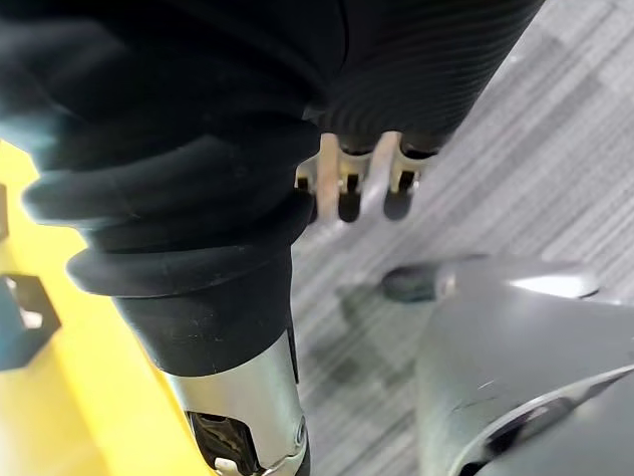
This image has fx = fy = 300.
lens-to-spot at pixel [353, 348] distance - 517 millimeters
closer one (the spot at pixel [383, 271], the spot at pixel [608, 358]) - the spot at pixel [608, 358]
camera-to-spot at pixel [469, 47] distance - 67 millimeters
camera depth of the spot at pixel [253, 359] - 69 millimeters
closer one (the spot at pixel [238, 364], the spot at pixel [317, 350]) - the spot at pixel [238, 364]
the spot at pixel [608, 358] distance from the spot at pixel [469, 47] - 176 millimeters
